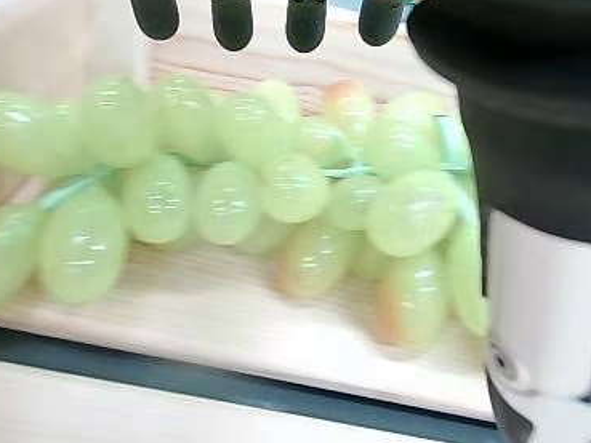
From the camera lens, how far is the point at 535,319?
70mm

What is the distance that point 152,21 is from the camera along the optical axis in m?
0.144

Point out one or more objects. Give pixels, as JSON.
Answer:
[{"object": "grapes", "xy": [250, 202]}]

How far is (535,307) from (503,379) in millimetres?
17

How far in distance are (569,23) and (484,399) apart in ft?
0.435

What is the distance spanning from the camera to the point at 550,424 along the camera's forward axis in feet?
0.263

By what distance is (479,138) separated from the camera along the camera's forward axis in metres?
0.062

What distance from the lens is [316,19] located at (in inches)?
6.07

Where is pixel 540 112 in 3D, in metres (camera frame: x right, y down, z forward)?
(0.026, -0.011, 0.052)

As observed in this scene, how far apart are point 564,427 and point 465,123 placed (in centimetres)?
5.1

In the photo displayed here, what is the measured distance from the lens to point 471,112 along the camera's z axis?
0.061 meters

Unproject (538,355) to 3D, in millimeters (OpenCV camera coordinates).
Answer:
(35, 19, 73)

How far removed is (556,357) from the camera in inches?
2.84

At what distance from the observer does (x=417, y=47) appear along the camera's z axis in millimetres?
62
